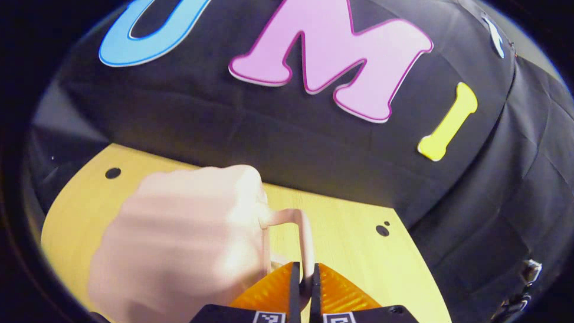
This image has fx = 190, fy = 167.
**Question:** I wonder if the surface at (170, 81) is further away from the camera than the surface at (392, 149).
**Answer:** no

**Question:** How far into the scene is the surface at (433, 59), counting from the camera?
**Answer:** approx. 32.2 cm

**Question:** how far away is the surface at (272, 118) from the surface at (335, 53)
**Answer:** approx. 23.7 cm

**Question:** Which lies at a shorter distance from the camera: the surface at (335, 53) or the surface at (376, 105)?
**Answer:** the surface at (335, 53)

**Question:** distance camera the surface at (245, 115)
**Answer:** approx. 45.7 cm

**Question:** Please tell me the depth of the surface at (272, 118) as seen from the camera.
**Answer:** approx. 46.4 cm

**Question:** Estimate how far the surface at (376, 105) lies from the surface at (433, 59) in the physical scene.
**Answer:** approx. 25.0 cm

